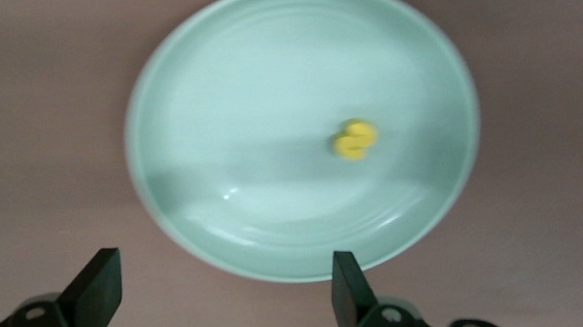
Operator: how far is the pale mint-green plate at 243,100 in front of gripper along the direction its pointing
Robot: 8.6 cm
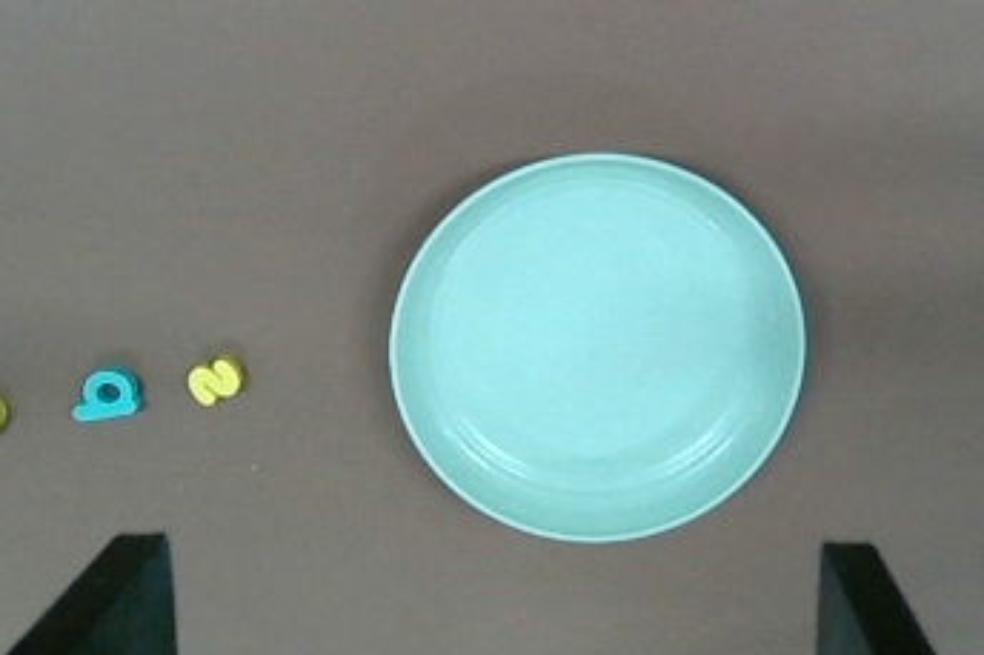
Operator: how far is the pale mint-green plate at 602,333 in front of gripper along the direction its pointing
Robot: 38.1 cm
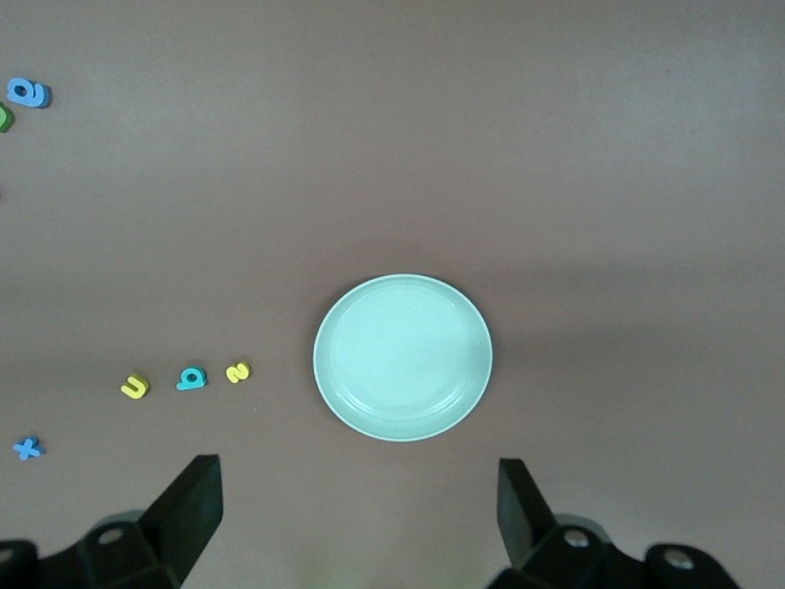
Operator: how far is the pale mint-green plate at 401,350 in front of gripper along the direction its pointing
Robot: 38.0 cm
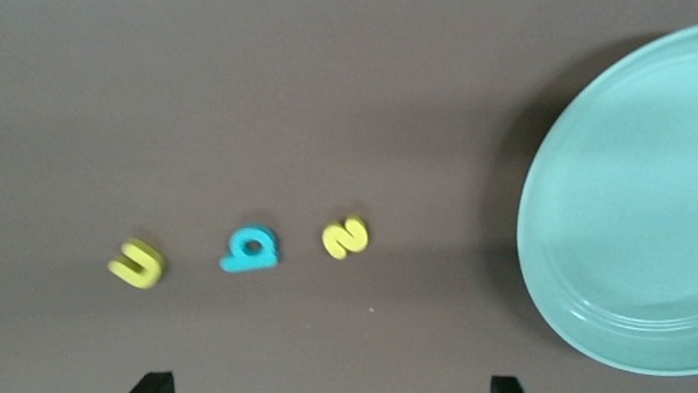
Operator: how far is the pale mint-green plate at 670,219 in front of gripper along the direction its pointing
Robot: 14.7 cm
